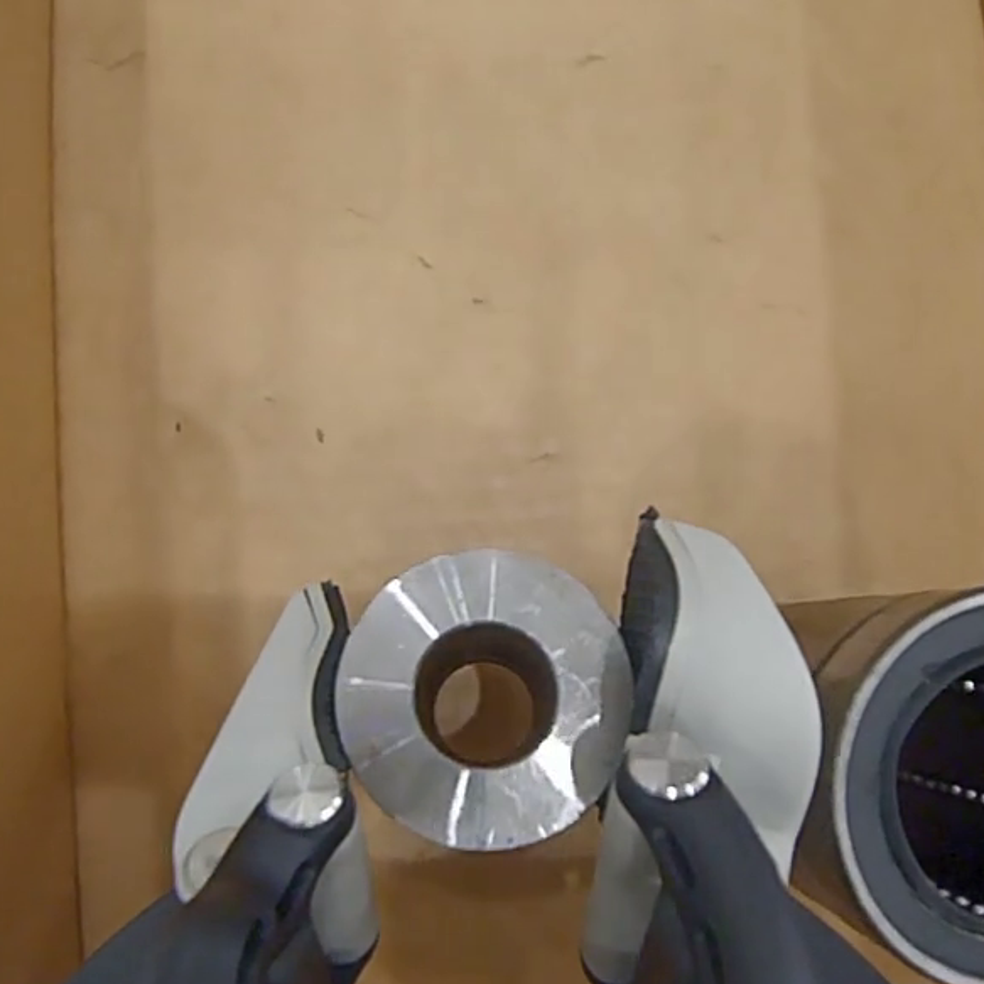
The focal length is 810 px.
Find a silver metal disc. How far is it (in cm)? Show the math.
Location: (486, 605)
Edge pixels: (483, 549), (483, 849)
Size in the image = 849 - 549 = 300 px
True size ~ 4.1 cm
Distance from the camera = focal length * true size / size in the image = 810 * 4.1 / 300 = 11.1 cm
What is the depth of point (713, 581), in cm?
10.7
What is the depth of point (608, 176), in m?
0.168
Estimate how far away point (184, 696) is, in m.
0.158
